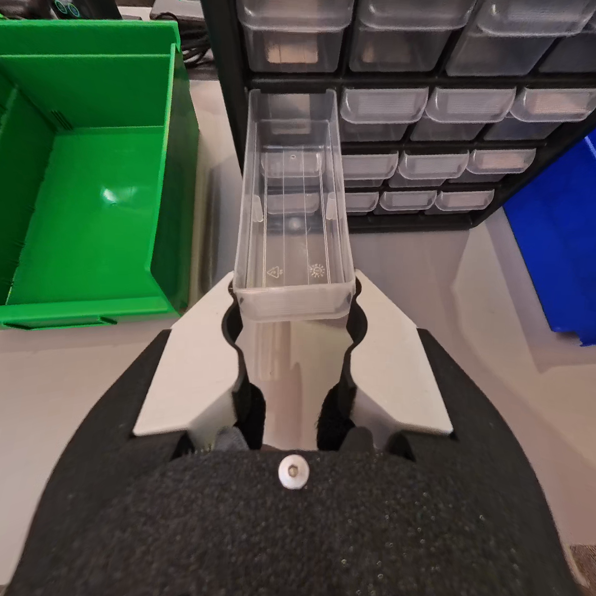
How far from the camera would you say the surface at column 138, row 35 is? I'd estimate 26.0 cm.
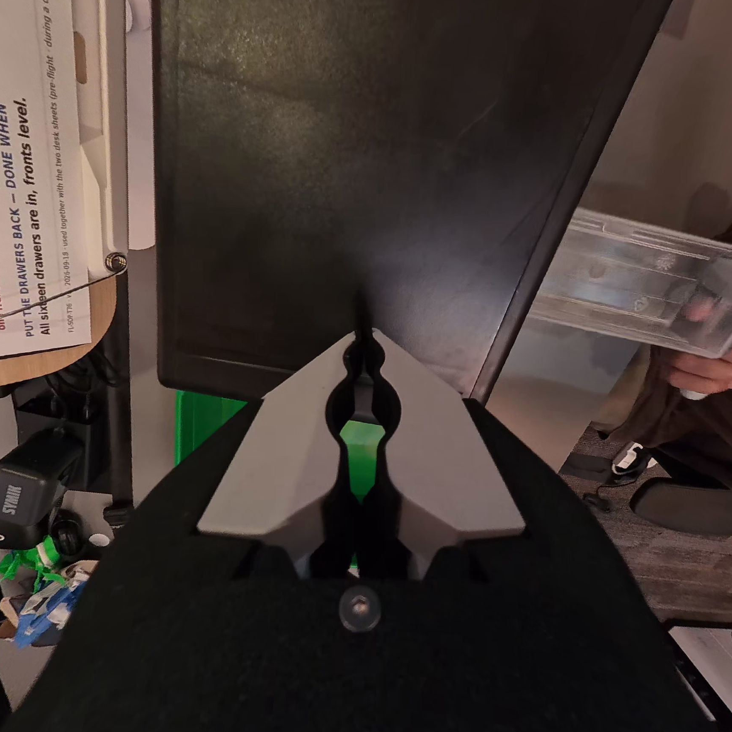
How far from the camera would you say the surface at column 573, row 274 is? I'd estimate 20.7 cm.
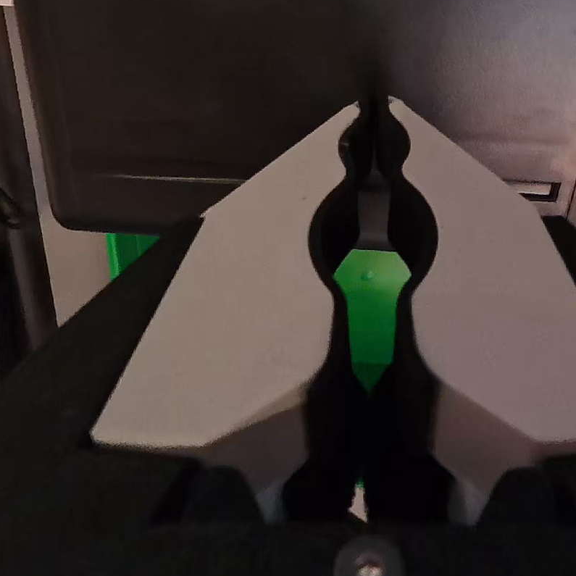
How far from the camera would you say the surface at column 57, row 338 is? I'd estimate 8.4 cm.
